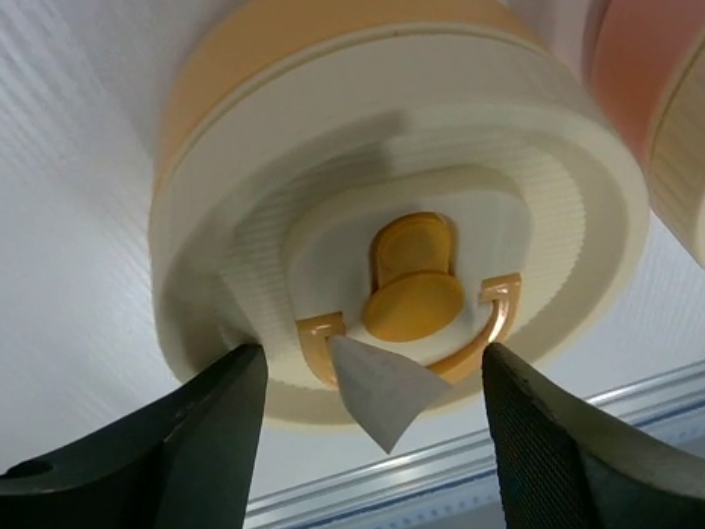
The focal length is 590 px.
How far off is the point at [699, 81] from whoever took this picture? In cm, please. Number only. 12.7
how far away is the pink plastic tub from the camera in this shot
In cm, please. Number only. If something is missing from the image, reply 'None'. 13.8
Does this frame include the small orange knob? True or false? True.
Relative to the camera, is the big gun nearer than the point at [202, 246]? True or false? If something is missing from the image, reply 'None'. None
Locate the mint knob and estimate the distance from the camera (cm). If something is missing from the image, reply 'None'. None
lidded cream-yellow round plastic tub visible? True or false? True.
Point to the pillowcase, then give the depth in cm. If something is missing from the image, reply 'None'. None
